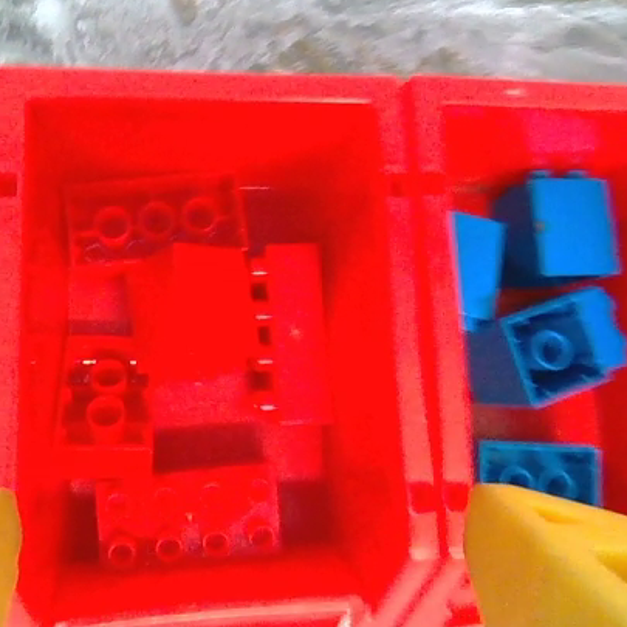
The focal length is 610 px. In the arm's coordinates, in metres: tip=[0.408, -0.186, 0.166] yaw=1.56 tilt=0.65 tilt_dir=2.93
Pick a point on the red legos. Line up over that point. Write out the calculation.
Red legos: at (194, 330)
Where the gripper would land: (181, 455)
Gap right in the picture ≈ 0.002 m
Gap up in the picture ≈ 0.044 m
Picture right, in the arm's axes = (cos(yaw), sin(yaw)) = (cos(1.56), sin(1.56)) = (0.011, 1.000)
Picture up, in the arm's axes = (-sin(yaw), cos(yaw)) = (-1.000, 0.011)
Move = gap right × picture right + gap up × picture up = 0.002 × (0.011, 1.000) + 0.044 × (-1.000, 0.011) = (-0.044, 0.002) m
Goal = tip + move = (0.408, -0.186) + (-0.044, 0.002) = (0.364, -0.184) m
Length of the move = √((-0.044)² + 0.002²) = 0.044 m
Lined up before the move (within 0.02 m)? 0.044 ≥ 0.02, so no
